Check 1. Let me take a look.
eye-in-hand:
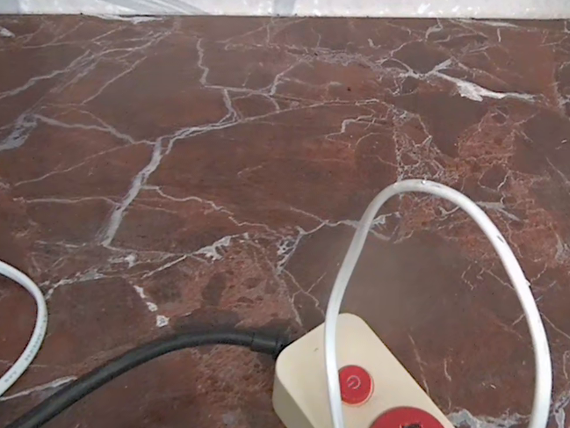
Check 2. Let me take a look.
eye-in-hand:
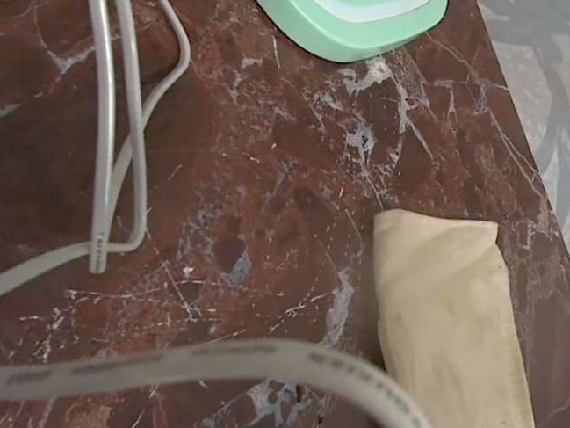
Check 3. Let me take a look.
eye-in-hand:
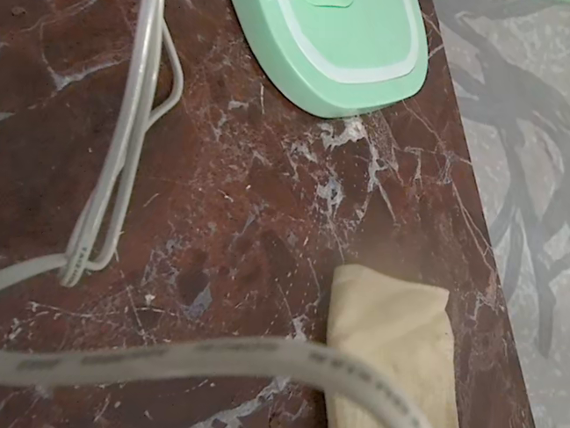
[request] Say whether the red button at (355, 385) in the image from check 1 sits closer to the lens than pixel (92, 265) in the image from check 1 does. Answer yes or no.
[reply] Yes.
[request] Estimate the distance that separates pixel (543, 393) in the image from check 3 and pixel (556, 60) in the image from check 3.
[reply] 323 millimeters.
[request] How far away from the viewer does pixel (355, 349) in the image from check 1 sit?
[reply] 263 millimeters.
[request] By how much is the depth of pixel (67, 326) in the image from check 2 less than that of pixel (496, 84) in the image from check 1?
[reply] 215 millimeters.
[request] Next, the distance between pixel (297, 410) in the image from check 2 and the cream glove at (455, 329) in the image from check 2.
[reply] 120 millimeters.
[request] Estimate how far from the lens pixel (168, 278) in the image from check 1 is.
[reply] 323 millimeters.
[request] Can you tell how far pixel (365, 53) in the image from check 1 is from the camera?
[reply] 467 millimeters.
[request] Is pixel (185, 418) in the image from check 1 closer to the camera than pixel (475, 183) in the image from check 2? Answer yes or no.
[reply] Yes.
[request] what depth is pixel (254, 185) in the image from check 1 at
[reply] 368 millimeters.
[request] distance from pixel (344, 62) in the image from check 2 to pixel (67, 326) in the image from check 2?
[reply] 213 millimeters.
